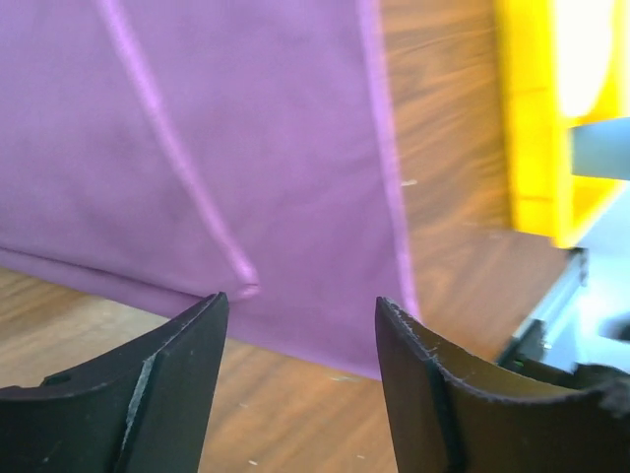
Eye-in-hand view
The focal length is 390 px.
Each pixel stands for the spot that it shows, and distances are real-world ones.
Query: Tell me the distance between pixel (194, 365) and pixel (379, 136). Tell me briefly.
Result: approx 25.1 centimeters
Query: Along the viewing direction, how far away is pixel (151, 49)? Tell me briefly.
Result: About 19.5 centimeters.
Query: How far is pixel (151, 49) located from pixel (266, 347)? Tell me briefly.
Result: Close to 19.0 centimeters.
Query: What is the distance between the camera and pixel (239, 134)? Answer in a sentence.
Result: I'd say 23.2 centimeters.
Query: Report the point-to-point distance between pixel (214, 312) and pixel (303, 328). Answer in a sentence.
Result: My estimate is 16.1 centimeters.
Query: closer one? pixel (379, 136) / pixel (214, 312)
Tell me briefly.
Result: Pixel (214, 312), I think.
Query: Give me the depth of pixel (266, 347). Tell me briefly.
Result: Approximately 26.1 centimeters.
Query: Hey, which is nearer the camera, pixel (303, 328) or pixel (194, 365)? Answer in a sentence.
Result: Pixel (194, 365) is in front.
